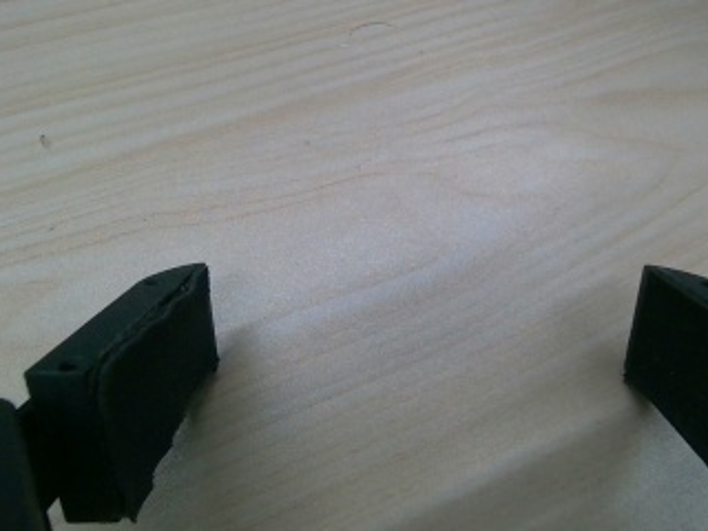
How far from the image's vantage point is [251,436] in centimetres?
9.4

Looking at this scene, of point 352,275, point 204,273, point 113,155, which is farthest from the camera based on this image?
point 113,155

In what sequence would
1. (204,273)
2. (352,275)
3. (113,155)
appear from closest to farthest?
(204,273)
(352,275)
(113,155)

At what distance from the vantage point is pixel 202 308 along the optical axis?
0.086 meters

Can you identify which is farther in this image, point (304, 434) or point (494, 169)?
point (494, 169)

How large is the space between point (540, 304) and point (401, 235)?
3.5 centimetres

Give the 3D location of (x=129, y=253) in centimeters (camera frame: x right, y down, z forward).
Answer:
(-5.2, -0.3, 11.5)

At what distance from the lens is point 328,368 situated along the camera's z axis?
0.326 ft

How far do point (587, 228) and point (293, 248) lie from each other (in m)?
0.070

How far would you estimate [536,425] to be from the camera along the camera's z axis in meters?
0.091

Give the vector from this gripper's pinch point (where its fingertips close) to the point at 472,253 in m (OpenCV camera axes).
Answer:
(0.012, -0.010, -0.003)

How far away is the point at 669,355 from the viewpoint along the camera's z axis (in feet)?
0.241

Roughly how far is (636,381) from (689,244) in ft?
0.128

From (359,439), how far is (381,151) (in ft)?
0.234

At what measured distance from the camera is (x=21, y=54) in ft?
0.492

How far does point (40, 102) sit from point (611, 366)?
163 mm

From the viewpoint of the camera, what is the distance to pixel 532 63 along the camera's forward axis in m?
0.138

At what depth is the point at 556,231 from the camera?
0.111 metres

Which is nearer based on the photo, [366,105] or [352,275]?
[352,275]

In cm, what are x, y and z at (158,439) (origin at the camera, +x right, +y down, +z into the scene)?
(-2.9, 2.6, 7.3)

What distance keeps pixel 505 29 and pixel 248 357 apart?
0.402 ft

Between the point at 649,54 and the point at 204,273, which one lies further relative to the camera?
the point at 649,54

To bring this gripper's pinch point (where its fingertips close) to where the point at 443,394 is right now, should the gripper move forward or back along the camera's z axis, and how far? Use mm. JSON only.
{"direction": "back", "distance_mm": 18}

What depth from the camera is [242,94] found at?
137mm

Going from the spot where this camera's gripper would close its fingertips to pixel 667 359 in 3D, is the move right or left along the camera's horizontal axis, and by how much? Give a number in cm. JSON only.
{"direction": "right", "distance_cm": 3.5}

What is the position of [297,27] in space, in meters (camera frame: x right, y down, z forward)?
(-0.017, -0.074, 0.150)

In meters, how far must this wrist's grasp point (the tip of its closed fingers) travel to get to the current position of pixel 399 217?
0.020
